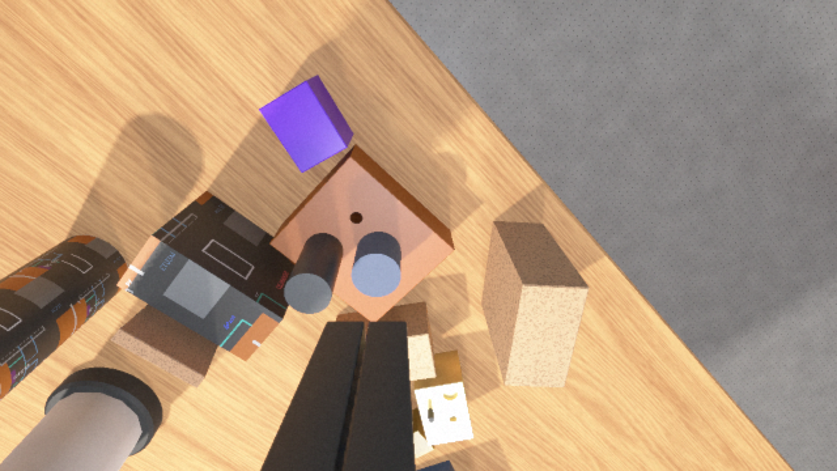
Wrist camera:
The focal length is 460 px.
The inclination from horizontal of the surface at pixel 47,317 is 90°.
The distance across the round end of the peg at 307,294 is 27 millimetres.
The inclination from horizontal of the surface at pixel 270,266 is 90°.
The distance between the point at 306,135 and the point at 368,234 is 76 millimetres.
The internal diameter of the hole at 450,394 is 12 millimetres.
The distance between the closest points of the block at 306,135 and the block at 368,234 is 7 millimetres.
